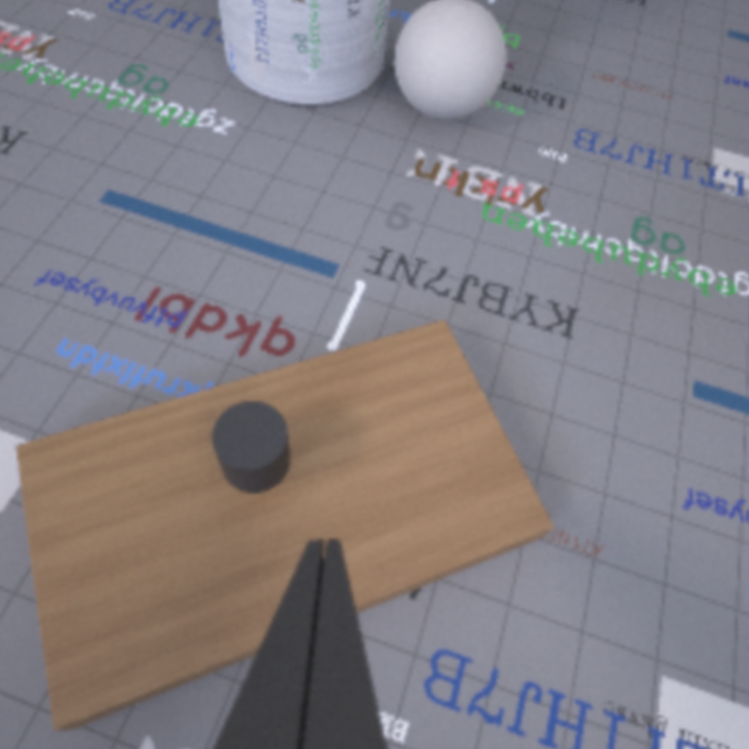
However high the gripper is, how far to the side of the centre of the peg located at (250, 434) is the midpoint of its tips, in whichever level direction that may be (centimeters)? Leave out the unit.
4
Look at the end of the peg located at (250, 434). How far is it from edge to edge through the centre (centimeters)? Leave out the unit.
2
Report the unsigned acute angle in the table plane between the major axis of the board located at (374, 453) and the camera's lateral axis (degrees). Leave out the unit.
22
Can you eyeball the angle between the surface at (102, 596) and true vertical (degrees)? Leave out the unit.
90
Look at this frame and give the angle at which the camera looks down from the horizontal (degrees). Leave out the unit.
60
